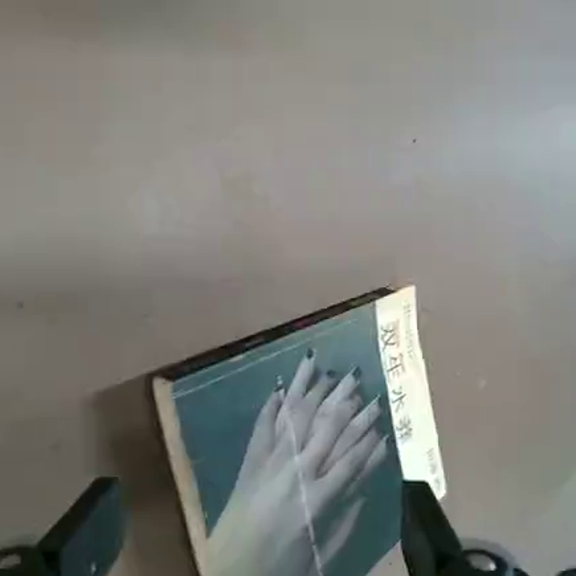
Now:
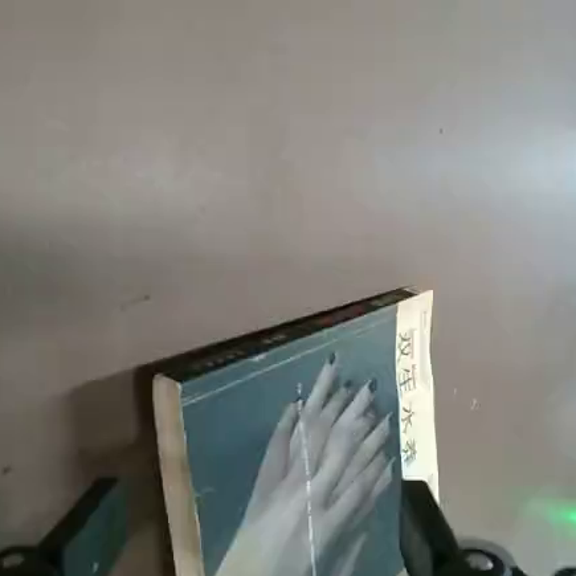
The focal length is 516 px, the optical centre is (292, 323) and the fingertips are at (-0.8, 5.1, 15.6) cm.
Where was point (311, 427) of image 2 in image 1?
[295, 410]
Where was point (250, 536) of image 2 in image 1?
[245, 497]
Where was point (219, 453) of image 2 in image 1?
[211, 433]
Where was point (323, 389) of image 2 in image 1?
[304, 379]
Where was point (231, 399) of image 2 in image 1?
[215, 391]
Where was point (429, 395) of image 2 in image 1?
[422, 378]
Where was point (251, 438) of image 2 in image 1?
[238, 421]
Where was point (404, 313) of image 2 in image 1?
[384, 308]
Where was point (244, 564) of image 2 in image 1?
[241, 518]
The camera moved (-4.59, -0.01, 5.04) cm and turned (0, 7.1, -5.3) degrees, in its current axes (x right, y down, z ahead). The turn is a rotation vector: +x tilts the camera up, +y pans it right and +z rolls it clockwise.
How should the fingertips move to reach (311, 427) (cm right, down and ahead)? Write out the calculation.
Match in image 1: (295, 410)
Lens distortion: small
Without the rotation = (295, 410) rotated by (0, -7.1, 5.3) degrees = (223, 408)
Shift in x = 223 - 311 = -88 px
Pixels from centre = 223 - 292 = -69 px
Depth = (focal length * move right - pixels from centre * move ahead) / shift = (516 * (-4.59) - (-69) * 5.04) / (-88) = (-2368.44 - (-347.76)) / (-88) = -2020.68 / (-88) = 23.0 cm
Right of the camera = (x - centre x) * depth / focal length = (311 - 292) * 23.0 / 516 = 0.8 cm
Down from the camera = (y - centre y) * depth / focal length = (427 - 323) * 23.0 / 516 = 4.6 cm
From the fingertips = (right, down, depth) - fingertips = (0.8, 4.6, 23.0) - (-0.8, 5.1, 15.6) = (1.6, -0.5, 7.4) cm
If I closed now, would that point be between the fingertips? no
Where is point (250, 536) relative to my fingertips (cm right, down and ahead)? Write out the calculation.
Match in image 1: (245, 497)
Lens distortion: small
Without the rotation = (245, 497) rotated by (0, -7.1, 5.3) degrees = (163, 493)
Shift in x = 163 - 250 = -87 px
Pixels from centre = 163 - 292 = -129 px
Depth = (focal length * move right - pixels from centre * move ahead) / shift = (516 * (-4.59) - (-129) * 5.04) / (-87) = (-2368.44 - (-650.16)) / (-87) = -1718.28 / (-87) = 19.8 cm
Right of the camera = (x - centre x) * depth / focal length = (250 - 292) * 19.8 / 516 = -1.6 cm
Down from the camera = (y - centre y) * depth / focal length = (536 - 323) * 19.8 / 516 = 8.2 cm
From the fingertips = (right, down, depth) - fingertips = (-1.6, 8.2, 19.8) - (-0.8, 5.1, 15.6) = (-0.8, 3.1, 4.2) cm
If I closed now, would that point be between the fingertips? no
